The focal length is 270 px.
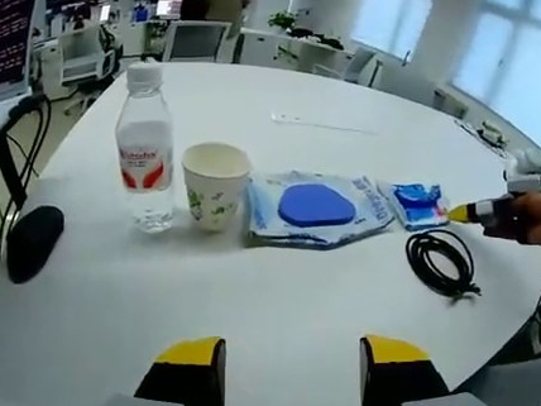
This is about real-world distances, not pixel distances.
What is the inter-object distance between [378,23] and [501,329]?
14.291 feet

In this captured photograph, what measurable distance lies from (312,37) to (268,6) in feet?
7.449

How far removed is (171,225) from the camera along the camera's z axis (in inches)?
11.33

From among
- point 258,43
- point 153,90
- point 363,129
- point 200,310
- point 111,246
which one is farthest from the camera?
point 258,43

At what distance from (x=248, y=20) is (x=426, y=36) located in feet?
11.560

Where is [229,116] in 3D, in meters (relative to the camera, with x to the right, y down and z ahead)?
(-0.089, -0.183, 0.546)

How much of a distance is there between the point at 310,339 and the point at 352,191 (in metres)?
0.235

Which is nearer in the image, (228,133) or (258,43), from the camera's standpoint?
(228,133)

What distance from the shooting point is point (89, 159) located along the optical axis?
1.173ft

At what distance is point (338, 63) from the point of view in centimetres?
303.2

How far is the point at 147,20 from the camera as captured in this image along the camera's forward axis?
3.525 metres

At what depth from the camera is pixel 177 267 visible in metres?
0.249

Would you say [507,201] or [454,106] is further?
[454,106]

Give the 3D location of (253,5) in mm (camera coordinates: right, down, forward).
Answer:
(-443, -4017, 4349)

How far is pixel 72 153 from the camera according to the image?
1.195 ft

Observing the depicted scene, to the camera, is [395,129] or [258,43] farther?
[258,43]

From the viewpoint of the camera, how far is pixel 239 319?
0.720 ft

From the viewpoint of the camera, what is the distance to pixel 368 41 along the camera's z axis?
11.263 feet

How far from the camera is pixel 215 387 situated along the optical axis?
2.80 inches

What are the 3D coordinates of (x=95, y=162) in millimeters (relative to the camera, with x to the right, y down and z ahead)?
(-279, -69, 356)

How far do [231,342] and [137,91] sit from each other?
0.727ft

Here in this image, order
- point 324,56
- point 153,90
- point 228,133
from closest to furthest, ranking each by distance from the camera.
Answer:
point 153,90
point 228,133
point 324,56

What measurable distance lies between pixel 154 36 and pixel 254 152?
480.2cm
